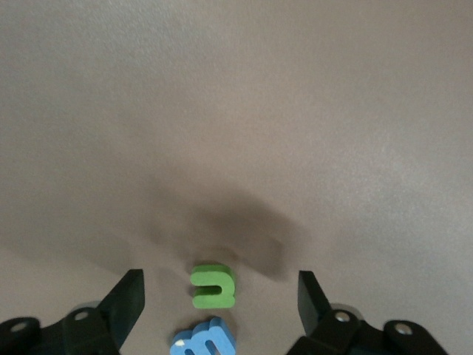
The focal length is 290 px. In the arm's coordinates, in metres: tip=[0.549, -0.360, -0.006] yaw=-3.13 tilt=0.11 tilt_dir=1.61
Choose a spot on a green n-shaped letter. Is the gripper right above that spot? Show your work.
Green n-shaped letter: pixel (213, 285)
Going straight down, the gripper lands at: (220, 289)
Error right in the picture ~ -0.004 m
Error up in the picture ~ 0.000 m
Picture right, in the arm's axes = (cos(yaw), sin(yaw)) = (cos(-3.13), sin(-3.13)) = (-1.000, -0.012)
Picture up, in the arm's axes = (-sin(yaw), cos(yaw)) = (0.012, -1.000)
Move = error right * picture right + error up * picture up = -0.004 * (-1.000, -0.012) + 0.000 * (0.012, -1.000) = (0.004, 0.000) m
Target = tip + move = (0.549, -0.360) + (0.004, 0.000) = (0.553, -0.360) m
Length of the move = sqrt(0.004**2 + 0.000**2) = 0.004 m
Lined up (within 0.02 m)? 0.004 < 0.02, so yes
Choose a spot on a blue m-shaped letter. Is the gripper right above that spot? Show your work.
Blue m-shaped letter: pixel (203, 342)
Going straight down, the gripper lands at: (220, 289)
Error right in the picture ~ -0.010 m
Error up in the picture ~ -0.033 m
Picture right, in the arm's axes = (cos(yaw), sin(yaw)) = (cos(-3.13), sin(-3.13)) = (-1.000, -0.012)
Picture up, in the arm's axes = (-sin(yaw), cos(yaw)) = (0.012, -1.000)
Move = error right * picture right + error up * picture up = -0.010 * (-1.000, -0.012) + (-0.033) * (0.012, -1.000) = (0.010, 0.033) m
Target = tip + move = (0.549, -0.360) + (0.010, 0.033) = (0.559, -0.327) m
Length of the move = sqrt(0.010**2 + 0.033**2) = 0.034 m
Lined up (within 0.02 m)? 0.034 >= 0.02, so no
